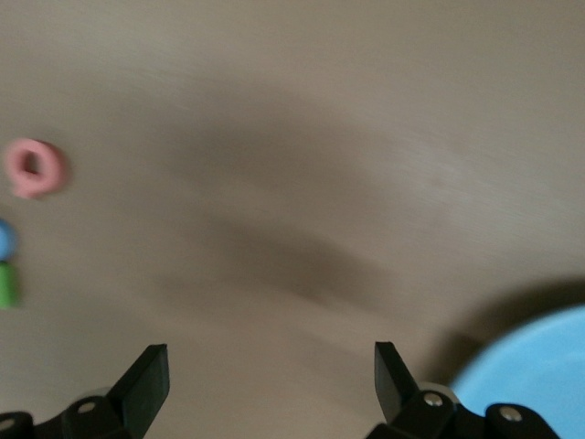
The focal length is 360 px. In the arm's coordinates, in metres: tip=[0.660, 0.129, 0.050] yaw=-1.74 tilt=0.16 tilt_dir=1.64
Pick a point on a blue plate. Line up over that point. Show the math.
Blue plate: pixel (533, 369)
Spot straight below the gripper: (289, 306)
Error right in the picture: about 0.134 m
Error up in the picture: about -0.026 m
Picture right, in the arm's axes = (cos(yaw), sin(yaw)) = (cos(-1.74), sin(-1.74)) = (-0.168, -0.986)
Picture up, in the arm's axes = (-sin(yaw), cos(yaw)) = (0.986, -0.168)
Move = error right * picture right + error up * picture up = 0.134 * (-0.168, -0.986) + (-0.026) * (0.986, -0.168) = (-0.048, -0.128) m
New position = tip + move = (0.660, 0.129) + (-0.048, -0.128) = (0.612, 0.001) m
Length of the move = sqrt((-0.048)^2 + (-0.128)^2) = 0.137 m
Already lined up (within 0.02 m)? 0.137 >= 0.02, so no
